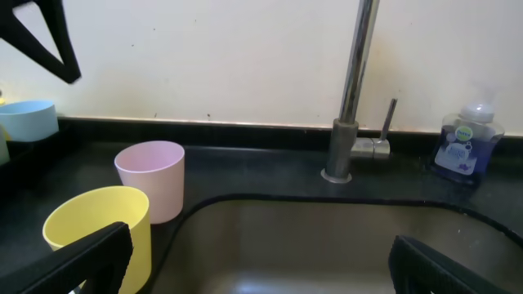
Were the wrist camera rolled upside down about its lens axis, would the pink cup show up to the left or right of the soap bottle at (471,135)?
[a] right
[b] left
a
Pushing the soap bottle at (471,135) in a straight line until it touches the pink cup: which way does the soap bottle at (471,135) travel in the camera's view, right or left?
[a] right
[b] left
b
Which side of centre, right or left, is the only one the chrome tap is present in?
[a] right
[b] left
a
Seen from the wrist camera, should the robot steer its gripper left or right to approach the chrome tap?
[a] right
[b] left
a
